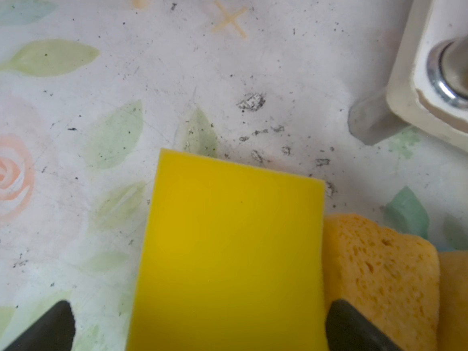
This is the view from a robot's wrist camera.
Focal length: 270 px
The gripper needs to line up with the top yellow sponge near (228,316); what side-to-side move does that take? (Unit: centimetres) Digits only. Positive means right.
+1.1
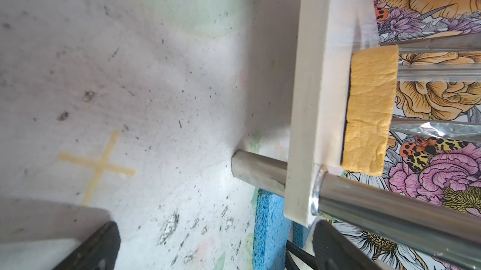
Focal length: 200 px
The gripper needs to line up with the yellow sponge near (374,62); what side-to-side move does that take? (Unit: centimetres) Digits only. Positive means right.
+13.4
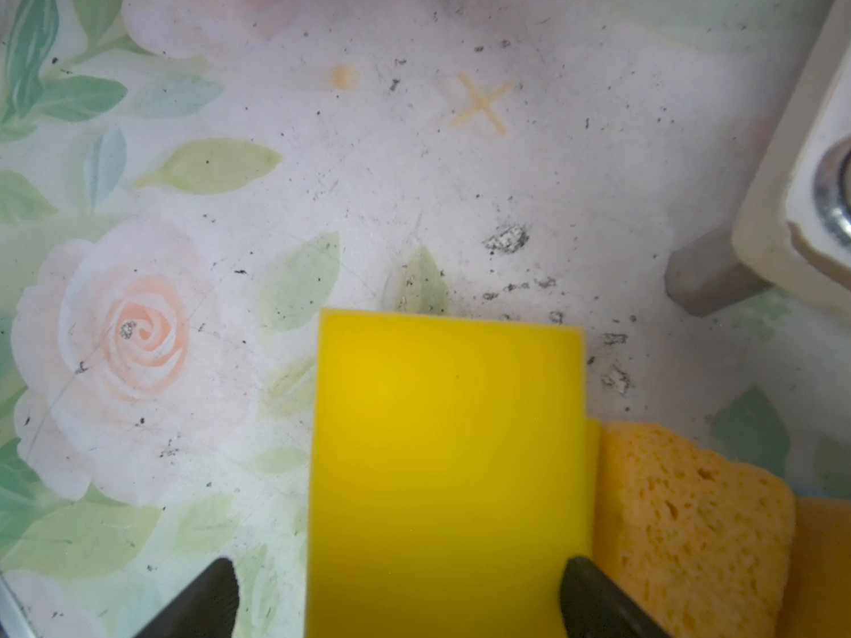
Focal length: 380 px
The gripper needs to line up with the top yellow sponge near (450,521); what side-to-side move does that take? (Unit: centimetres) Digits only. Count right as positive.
+1.4
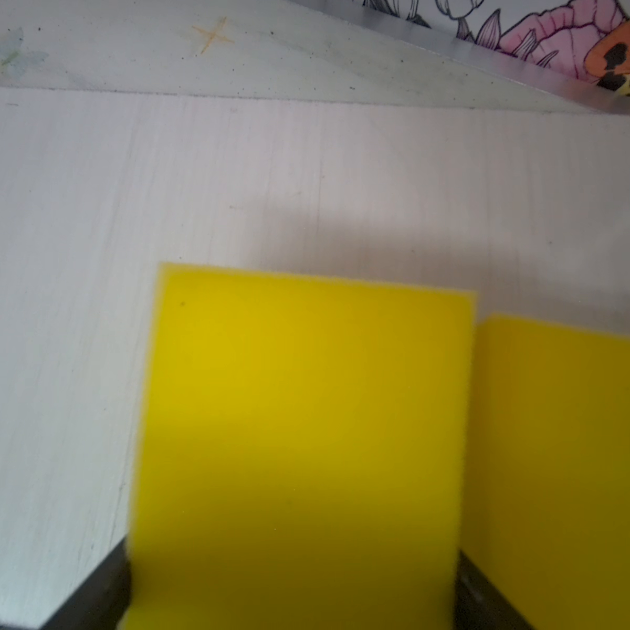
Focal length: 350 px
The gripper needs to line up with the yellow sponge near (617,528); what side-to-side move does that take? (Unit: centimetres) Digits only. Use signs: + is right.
+8.6
